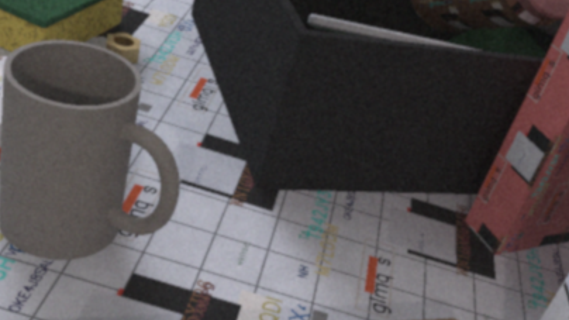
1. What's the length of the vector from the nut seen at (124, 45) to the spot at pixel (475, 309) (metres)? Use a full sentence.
Between the nut seen at (124, 45) and the spot at pixel (475, 309), the distance is 0.349 metres.
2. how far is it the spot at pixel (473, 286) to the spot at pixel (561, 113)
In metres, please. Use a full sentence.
Measured in 3D, the distance from the spot at pixel (473, 286) to the spot at pixel (561, 113) is 0.126 metres.
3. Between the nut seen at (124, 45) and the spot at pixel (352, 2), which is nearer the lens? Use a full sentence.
Between the spot at pixel (352, 2) and the nut seen at (124, 45), the one more in the foreground is the nut seen at (124, 45).
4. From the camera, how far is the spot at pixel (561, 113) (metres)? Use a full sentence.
The z-distance from the camera to the spot at pixel (561, 113) is 0.470 metres.
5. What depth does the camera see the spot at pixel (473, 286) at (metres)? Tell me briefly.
The depth of the spot at pixel (473, 286) is 0.497 metres.
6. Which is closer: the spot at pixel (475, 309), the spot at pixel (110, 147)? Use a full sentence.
In the depth comparison of the spot at pixel (475, 309) and the spot at pixel (110, 147), the closer one is the spot at pixel (110, 147).
